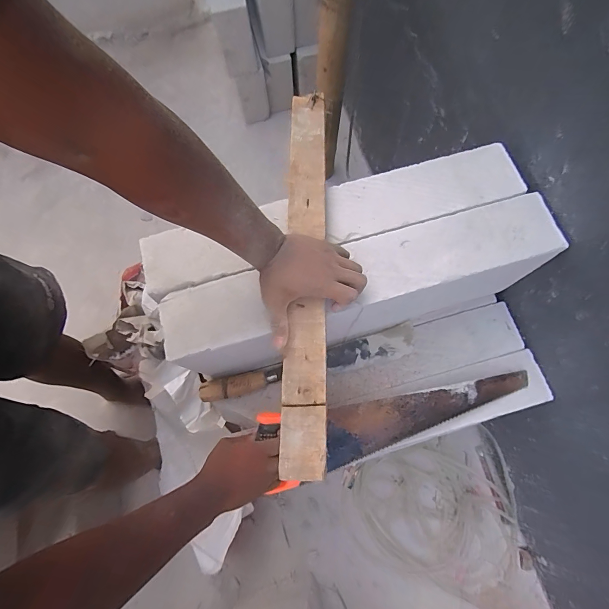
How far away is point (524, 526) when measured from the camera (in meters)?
0.85

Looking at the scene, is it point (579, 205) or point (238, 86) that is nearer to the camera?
point (579, 205)

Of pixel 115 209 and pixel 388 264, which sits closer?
pixel 388 264

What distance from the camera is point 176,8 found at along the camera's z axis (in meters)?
1.66

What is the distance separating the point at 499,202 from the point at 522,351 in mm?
292

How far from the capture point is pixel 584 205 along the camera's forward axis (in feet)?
1.51

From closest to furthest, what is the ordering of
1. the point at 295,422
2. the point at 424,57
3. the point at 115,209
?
the point at 295,422 < the point at 424,57 < the point at 115,209

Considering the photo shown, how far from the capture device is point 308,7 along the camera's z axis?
1060mm

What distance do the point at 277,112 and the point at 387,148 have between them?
0.52 meters

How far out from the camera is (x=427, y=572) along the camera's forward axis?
0.86m

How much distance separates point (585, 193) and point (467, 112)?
0.938 feet

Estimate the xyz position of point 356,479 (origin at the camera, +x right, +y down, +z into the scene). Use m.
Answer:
(0.147, 0.488, 0.976)

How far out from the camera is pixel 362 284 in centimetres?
44.5

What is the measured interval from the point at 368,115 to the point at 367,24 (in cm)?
22.2

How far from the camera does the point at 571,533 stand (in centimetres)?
68.0

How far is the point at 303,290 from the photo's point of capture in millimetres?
424

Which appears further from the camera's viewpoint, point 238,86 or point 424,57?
point 238,86

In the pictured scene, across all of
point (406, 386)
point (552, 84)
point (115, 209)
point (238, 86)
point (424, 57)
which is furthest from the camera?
point (115, 209)

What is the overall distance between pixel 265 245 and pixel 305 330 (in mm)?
118

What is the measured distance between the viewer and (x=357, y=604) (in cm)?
87.8

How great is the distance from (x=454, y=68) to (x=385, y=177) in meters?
0.30

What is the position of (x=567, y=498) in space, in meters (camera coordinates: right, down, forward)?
(0.500, 0.369, 0.663)

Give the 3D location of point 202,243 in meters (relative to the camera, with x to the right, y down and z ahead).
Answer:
(-0.156, -0.092, 0.531)
